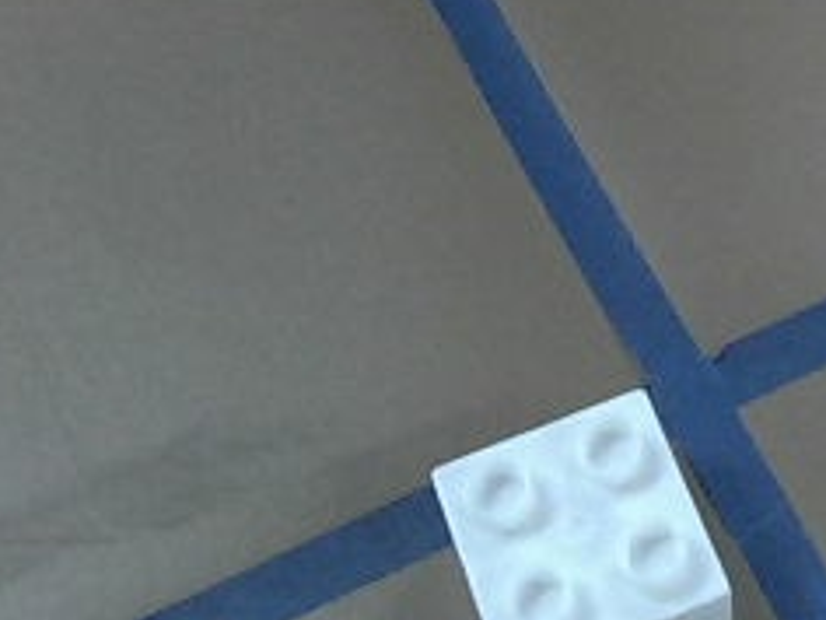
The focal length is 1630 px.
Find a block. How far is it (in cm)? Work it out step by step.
Pixel: (593, 572)
Endpoints: (475, 597), (694, 504)
Size in the image = √((694 - 475)² + (597 - 504)²) = 238 px
Real size ≈ 3.1 cm
Distance from the camera = focal length × real size / size in the image = 1630 × 3.1 / 238 = 21.2 cm
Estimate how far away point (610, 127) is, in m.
0.275
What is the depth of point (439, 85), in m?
0.281
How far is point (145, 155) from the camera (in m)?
0.276
